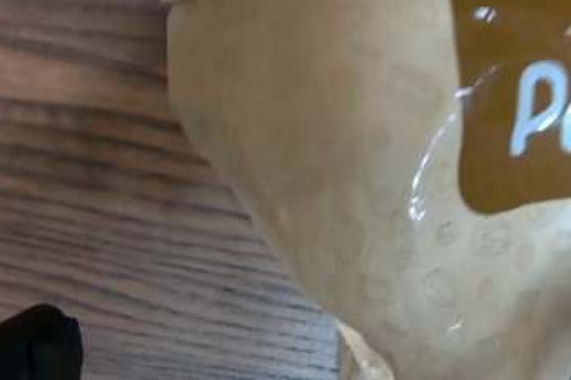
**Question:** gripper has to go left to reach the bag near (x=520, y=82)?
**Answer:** No

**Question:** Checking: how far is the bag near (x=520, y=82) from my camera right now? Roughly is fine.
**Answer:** 76 millimeters

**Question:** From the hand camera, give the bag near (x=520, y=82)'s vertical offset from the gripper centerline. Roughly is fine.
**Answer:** 47 millimeters up

